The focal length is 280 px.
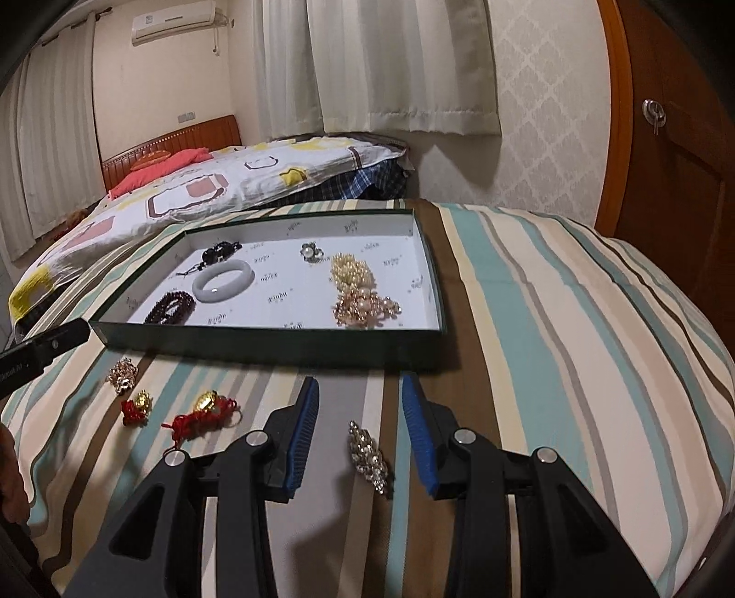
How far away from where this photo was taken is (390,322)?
0.691ft

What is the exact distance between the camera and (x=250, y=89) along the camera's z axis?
1.669 m

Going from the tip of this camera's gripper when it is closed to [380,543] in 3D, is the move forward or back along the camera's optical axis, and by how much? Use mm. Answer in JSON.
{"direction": "back", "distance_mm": 34}

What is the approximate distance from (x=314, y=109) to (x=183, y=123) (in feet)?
5.782

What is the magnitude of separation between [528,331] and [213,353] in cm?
23.8

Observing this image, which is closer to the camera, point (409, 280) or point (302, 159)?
point (409, 280)

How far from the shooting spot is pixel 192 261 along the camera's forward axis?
0.331 metres

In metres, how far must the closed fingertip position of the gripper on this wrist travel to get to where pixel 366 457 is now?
0.033

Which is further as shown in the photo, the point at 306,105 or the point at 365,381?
the point at 306,105

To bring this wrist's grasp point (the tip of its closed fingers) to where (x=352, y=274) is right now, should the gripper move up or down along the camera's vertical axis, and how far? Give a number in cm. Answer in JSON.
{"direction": "up", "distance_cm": 7.1}

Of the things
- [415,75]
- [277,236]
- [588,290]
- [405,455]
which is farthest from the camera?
[415,75]

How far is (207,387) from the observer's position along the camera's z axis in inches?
6.74

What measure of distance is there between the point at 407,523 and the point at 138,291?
13.89 inches

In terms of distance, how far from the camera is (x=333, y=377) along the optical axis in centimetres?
17.4

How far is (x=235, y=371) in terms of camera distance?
18.2cm

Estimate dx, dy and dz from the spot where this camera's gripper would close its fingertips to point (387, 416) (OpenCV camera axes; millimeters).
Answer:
(15, 20, 21)

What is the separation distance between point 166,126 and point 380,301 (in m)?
2.901

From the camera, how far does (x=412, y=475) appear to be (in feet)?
0.397

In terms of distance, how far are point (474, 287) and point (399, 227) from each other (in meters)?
0.128

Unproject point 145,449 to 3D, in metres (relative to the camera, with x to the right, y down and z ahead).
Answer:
(-0.139, 0.087, 0.128)

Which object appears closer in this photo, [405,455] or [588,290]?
[405,455]

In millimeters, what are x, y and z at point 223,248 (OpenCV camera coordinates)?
(-176, -87, 328)

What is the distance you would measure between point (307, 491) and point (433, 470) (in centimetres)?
8.1

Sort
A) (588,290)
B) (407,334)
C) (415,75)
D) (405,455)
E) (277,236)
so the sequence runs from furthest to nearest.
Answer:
(415,75)
(277,236)
(588,290)
(407,334)
(405,455)

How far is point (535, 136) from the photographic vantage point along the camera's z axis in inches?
21.86

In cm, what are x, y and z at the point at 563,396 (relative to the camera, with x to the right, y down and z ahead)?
(13.3, 5.3, 14.2)

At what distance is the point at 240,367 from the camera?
18.5 centimetres
